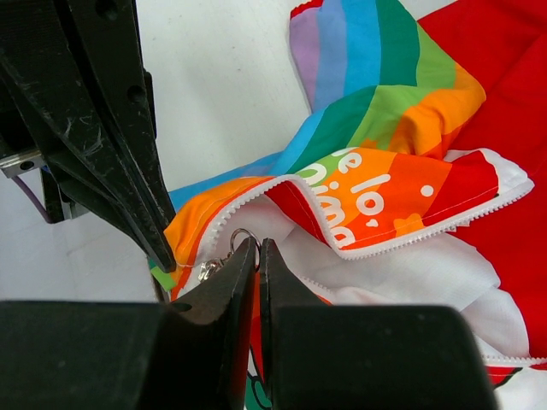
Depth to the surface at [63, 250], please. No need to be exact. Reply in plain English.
The scene depth at the surface at [63, 250] is 405 millimetres.
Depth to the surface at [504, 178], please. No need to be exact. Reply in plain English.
The scene depth at the surface at [504, 178] is 236 millimetres.
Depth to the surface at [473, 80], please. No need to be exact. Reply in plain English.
The scene depth at the surface at [473, 80] is 293 millimetres.
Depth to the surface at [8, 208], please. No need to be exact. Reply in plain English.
The scene depth at the surface at [8, 208] is 444 millimetres.
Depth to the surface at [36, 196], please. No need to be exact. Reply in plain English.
The scene depth at the surface at [36, 196] is 434 millimetres.
